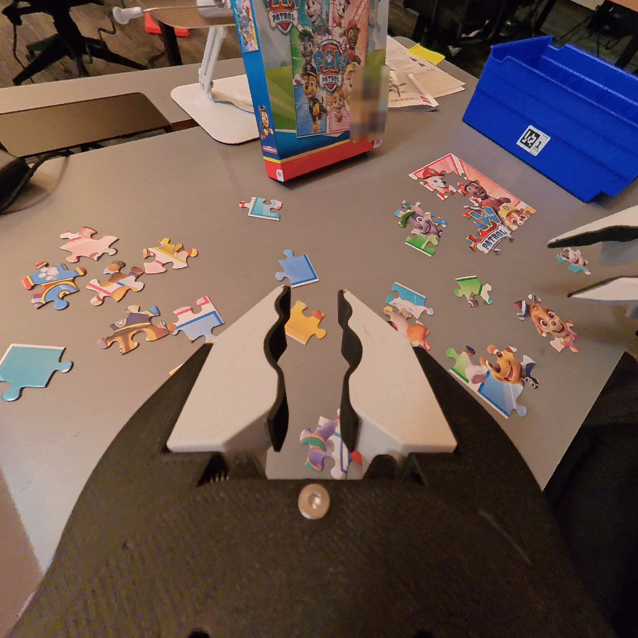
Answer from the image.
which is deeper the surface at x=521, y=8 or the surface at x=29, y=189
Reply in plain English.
The surface at x=521, y=8 is farther.
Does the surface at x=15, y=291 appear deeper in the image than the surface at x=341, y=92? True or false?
false
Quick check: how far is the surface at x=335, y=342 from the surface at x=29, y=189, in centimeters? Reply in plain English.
Around 37.1 cm, point to point.
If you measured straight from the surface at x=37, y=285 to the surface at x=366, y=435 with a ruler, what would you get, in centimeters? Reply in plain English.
Around 32.3 cm.
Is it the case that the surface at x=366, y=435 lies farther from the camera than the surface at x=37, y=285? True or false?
false
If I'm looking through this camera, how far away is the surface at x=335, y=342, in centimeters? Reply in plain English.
The depth is 25.8 cm.
